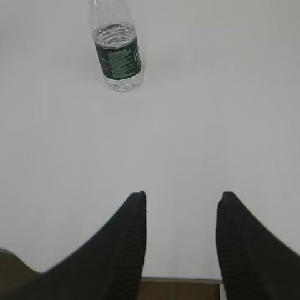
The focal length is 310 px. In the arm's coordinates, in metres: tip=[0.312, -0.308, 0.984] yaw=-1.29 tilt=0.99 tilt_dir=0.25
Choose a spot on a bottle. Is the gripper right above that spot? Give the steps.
Bottle: pixel (117, 49)
Where the gripper would land: (167, 282)
Error right in the image ≈ -0.070 m
Error up in the image ≈ 0.280 m
Image right, in the arm's axes = (cos(yaw), sin(yaw)) = (cos(-1.29), sin(-1.29)) = (0.277, -0.961)
Image up, in the arm's axes = (-sin(yaw), cos(yaw)) = (0.961, 0.277)
Move = error right × image right + error up × image up = -0.070 × (0.277, -0.961) + 0.280 × (0.961, 0.277) = (0.250, 0.145) m
Goal = tip + move = (0.312, -0.308) + (0.250, 0.145) = (0.562, -0.163) m
Length of the move = √(0.250² + 0.145²) = 0.289 m
Lined up (within 0.02 m)? 0.289 ≥ 0.02, so no
